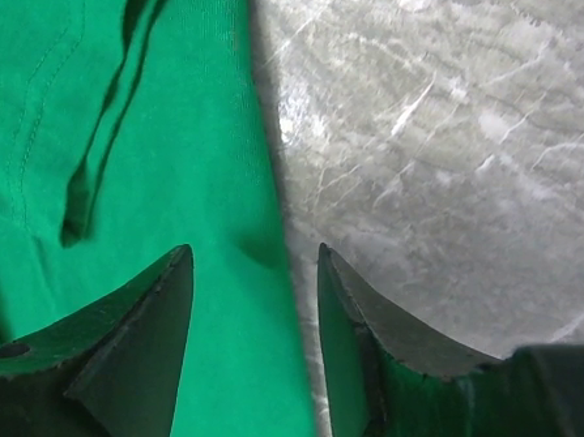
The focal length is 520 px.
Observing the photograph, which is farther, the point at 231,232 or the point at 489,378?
the point at 231,232

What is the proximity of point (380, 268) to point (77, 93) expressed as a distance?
113 millimetres

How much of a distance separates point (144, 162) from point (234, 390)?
94 mm

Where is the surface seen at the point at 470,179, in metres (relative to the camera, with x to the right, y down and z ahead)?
(0.048, -0.011, 0.140)

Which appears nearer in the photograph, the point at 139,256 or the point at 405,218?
the point at 405,218

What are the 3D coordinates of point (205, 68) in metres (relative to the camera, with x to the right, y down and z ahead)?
(-0.025, -0.044, 0.146)

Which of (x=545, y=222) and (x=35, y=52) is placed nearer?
(x=545, y=222)

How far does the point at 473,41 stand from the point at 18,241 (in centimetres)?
18.4

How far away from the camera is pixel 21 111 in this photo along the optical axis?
17.4cm

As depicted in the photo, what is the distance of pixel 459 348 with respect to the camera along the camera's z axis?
0.079 metres

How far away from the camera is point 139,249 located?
18.3 cm

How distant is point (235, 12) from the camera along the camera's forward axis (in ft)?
0.451

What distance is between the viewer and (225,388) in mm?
199

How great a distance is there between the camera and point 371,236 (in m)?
0.157

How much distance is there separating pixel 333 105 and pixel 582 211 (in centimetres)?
7.0

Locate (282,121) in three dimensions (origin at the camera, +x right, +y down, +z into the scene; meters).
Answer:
(-0.003, -0.029, 0.151)

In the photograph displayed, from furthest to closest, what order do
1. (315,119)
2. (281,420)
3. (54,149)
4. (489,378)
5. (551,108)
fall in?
(281,420) > (54,149) > (315,119) > (551,108) > (489,378)

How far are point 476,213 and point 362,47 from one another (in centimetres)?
5.5

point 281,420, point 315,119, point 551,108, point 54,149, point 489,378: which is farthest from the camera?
point 281,420

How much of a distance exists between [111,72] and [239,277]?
0.078m

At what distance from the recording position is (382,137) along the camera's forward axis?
0.471 feet

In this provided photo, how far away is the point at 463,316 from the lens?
0.515ft

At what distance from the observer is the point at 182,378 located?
8.07 inches
